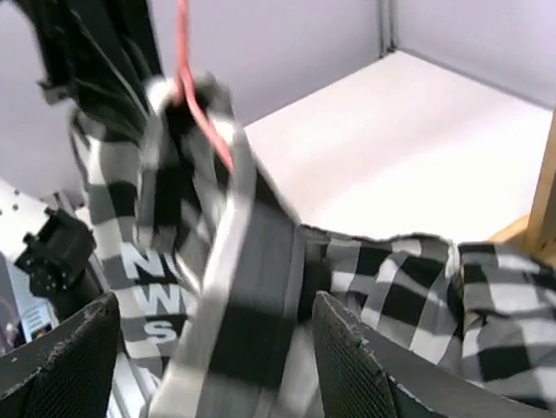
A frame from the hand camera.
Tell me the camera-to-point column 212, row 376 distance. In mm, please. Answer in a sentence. The depth of point column 212, row 376 is 211 mm.
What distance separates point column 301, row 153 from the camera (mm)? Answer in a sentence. Relative to the camera, point column 301, row 153 sits at a depth of 862 mm.
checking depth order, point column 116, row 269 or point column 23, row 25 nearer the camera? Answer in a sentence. Of point column 23, row 25 and point column 116, row 269, the one nearer the lens is point column 116, row 269.
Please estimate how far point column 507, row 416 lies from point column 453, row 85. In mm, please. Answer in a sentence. The real-world distance between point column 507, row 416 and point column 453, row 85 is approximately 945 mm.
